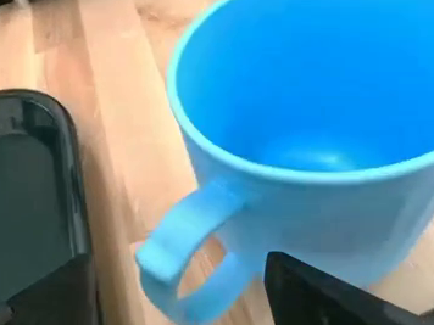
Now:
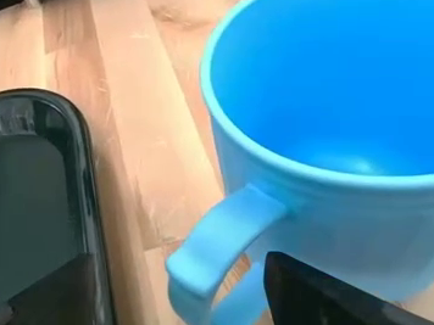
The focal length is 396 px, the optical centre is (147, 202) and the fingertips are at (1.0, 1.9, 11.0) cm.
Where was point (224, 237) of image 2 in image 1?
[188, 229]
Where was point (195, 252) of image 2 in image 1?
[160, 243]
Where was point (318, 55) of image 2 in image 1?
[285, 54]
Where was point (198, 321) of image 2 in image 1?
[169, 308]
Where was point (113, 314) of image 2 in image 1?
[99, 307]
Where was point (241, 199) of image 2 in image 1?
[204, 194]
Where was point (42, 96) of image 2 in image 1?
[30, 96]
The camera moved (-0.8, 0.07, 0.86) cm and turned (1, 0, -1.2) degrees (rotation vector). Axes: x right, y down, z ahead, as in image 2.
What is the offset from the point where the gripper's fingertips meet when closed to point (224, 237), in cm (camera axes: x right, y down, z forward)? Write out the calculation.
Same point in image 1: (188, 229)
Lens distortion: small
Corrected for the turn = (188, 229) rotated by (-1, 0, 1.2) degrees = (187, 237)
Parallax in x = 187 - 224 = -37 px
Pixels from centre = 187 - 147 = 40 px
Depth = (focal length × move right - pixels from centre × move ahead) / parallax = (396 × (-0.8) - 40 × 0.86) / (-37) = (-316.8 - 34.4) / (-37) = -351.2 / (-37) = 9.5 cm
Right of the camera = (x - centre x) × depth / focal length = (224 - 147) × 9.5 / 396 = 1.8 cm
Down from the camera = (y - centre y) × depth / focal length = (237 - 202) × 9.5 / 396 = 0.8 cm
From the fingertips = (right, down, depth) - fingertips = (1.8, 0.8, 9.5) - (1.0, 1.9, 11.0) = (0.8, -1.1, -1.5) cm
Between the fingers? maybe
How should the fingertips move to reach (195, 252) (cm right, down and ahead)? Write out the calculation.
Same point in image 1: (160, 243)
Lens distortion: small
Corrected for the turn = (160, 243) rotated by (-1, 0, 1.2) degrees = (159, 250)
Parallax in x = 159 - 195 = -36 px
Pixels from centre = 159 - 147 = 12 px
Depth = (focal length × move right - pixels from centre × move ahead) / parallax = (396 × (-0.8) - 12 × 0.86) / (-36) = (-316.8 - 10.32) / (-36) = -327.12 / (-36) = 9.1 cm
Right of the camera = (x - centre x) × depth / focal length = (195 - 147) × 9.1 / 396 = 1.1 cm
Down from the camera = (y - centre y) × depth / focal length = (252 - 202) × 9.1 / 396 = 1.1 cm
From the fingertips = (right, down, depth) - fingertips = (1.1, 1.1, 9.1) - (1.0, 1.9, 11.0) = (0.1, -0.8, -1.9) cm
Between the fingers? maybe
